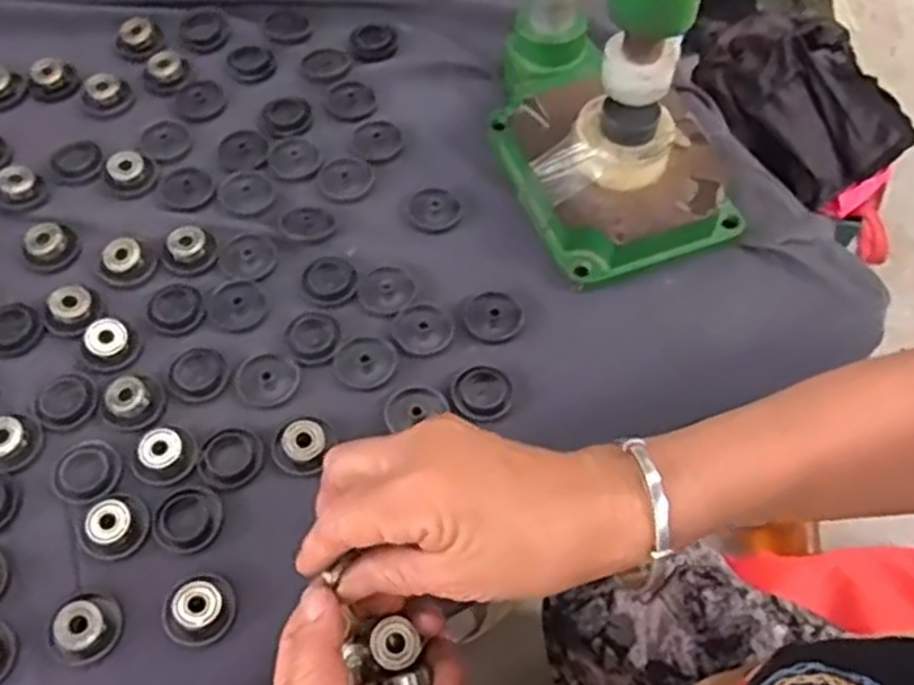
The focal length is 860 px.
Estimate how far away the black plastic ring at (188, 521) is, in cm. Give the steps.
Opposite edges: (154, 520), (223, 520)
Physical span: about 3.4 cm
Span in the image = 223 - 154 = 69 px
Distance = focal length * physical span / span in the image = 860 * 3.4 / 69 = 42.4 cm
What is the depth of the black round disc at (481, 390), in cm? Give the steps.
Opposite edges: (450, 392), (512, 392)
Physical span: about 3.4 cm
Span in the image = 512 - 450 = 62 px
Distance = focal length * physical span / span in the image = 860 * 3.4 / 62 = 47.2 cm
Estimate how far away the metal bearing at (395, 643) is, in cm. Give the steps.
Opposite edges: (394, 615), (394, 672)
Physical span: about 2.4 cm
Span in the image = 672 - 615 = 57 px
Distance = focal length * physical span / span in the image = 860 * 2.4 / 57 = 36.2 cm
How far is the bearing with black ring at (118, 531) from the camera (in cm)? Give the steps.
Opposite edges: (80, 527), (147, 527)
Physical span: about 3.3 cm
Span in the image = 147 - 80 = 67 px
Distance = focal length * physical span / span in the image = 860 * 3.3 / 67 = 42.4 cm
